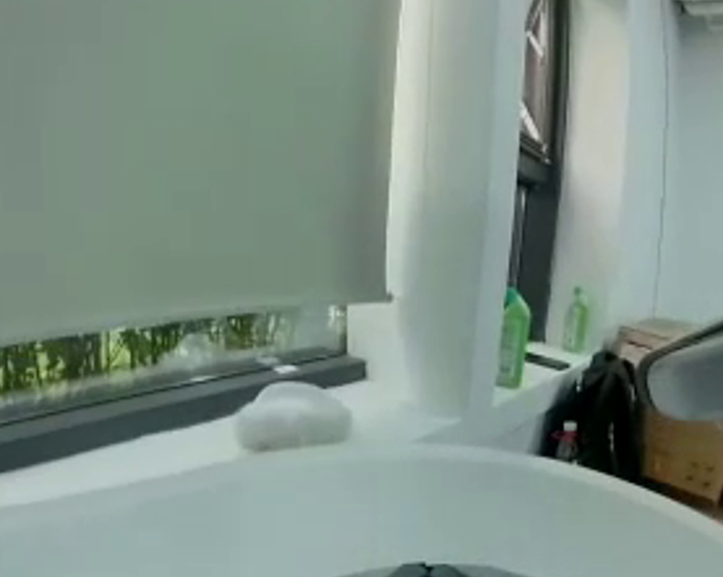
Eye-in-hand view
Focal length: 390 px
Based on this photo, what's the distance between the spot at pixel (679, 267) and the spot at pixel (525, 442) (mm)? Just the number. 1833
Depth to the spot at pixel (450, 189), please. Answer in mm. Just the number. 666
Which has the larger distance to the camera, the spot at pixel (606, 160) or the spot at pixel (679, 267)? spot at pixel (679, 267)
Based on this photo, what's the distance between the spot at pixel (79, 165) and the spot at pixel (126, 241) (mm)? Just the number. 102
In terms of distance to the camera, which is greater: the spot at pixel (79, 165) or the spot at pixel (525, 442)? spot at pixel (525, 442)
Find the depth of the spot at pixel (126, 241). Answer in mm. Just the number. 462
